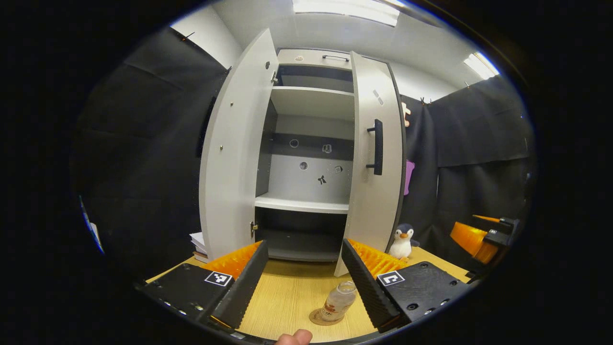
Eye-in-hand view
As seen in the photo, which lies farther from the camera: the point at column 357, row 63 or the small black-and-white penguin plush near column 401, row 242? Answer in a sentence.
Of the point at column 357, row 63 and the small black-and-white penguin plush near column 401, row 242, the one with the larger depth is the small black-and-white penguin plush near column 401, row 242.
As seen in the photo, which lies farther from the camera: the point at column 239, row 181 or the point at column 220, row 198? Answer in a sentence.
Of the point at column 239, row 181 and the point at column 220, row 198, the one with the larger depth is the point at column 239, row 181.
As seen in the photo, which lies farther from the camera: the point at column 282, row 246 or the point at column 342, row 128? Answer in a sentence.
Of the point at column 282, row 246 and the point at column 342, row 128, the one with the larger depth is the point at column 342, row 128.
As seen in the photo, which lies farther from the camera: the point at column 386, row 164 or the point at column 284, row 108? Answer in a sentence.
Of the point at column 386, row 164 and the point at column 284, row 108, the one with the larger depth is the point at column 284, row 108.
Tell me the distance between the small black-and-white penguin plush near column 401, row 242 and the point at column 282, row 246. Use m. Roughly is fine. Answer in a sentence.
Measured point to point, the small black-and-white penguin plush near column 401, row 242 and the point at column 282, row 246 are 0.52 metres apart.
